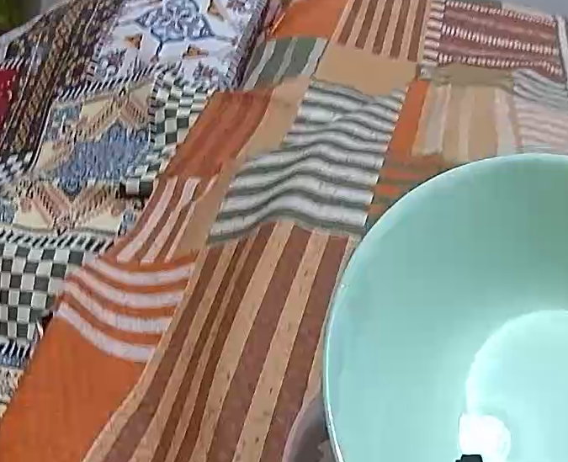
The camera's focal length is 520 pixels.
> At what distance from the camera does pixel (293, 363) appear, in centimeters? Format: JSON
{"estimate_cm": 25}
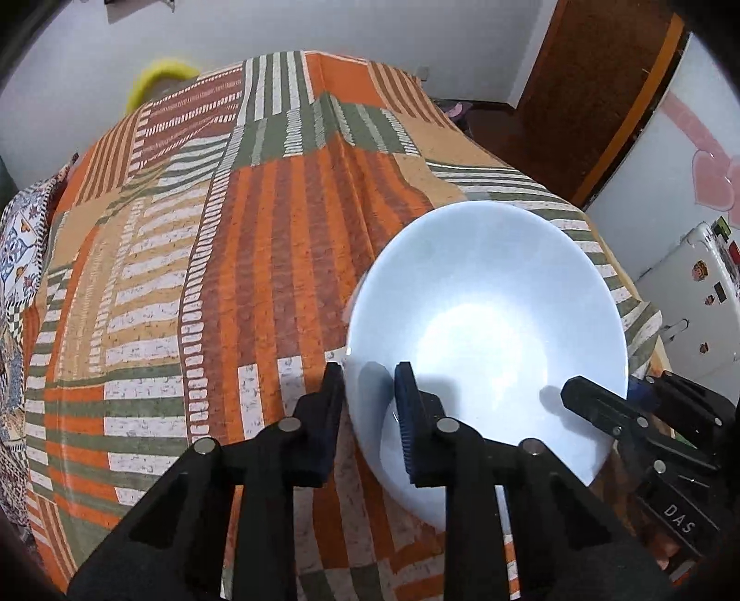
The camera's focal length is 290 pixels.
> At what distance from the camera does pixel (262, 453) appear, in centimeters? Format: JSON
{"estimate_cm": 6}
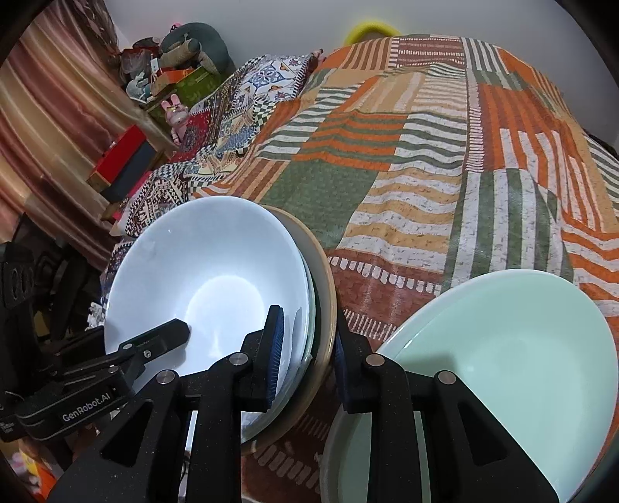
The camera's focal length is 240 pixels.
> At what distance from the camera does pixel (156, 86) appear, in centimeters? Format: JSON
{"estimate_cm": 90}
